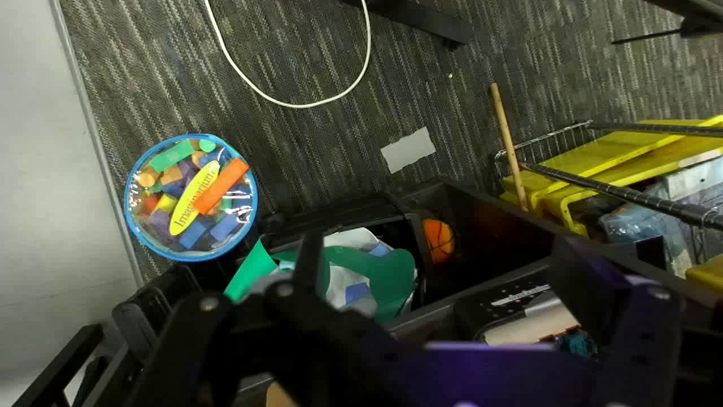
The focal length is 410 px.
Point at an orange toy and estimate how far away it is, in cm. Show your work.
Position in the image: (438, 230)
Endpoints: (435, 219), (446, 260)
Span in the image = √((446 − 435)² + (260 − 219)²) = 42 px
Actual span ≈ 12.7 cm
Depth = focal length × actual span ÷ span in the image = 410 × 12.7 ÷ 42 = 124.0 cm
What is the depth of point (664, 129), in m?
1.183
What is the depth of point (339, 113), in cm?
140.7
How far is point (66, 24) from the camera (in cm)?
124.3
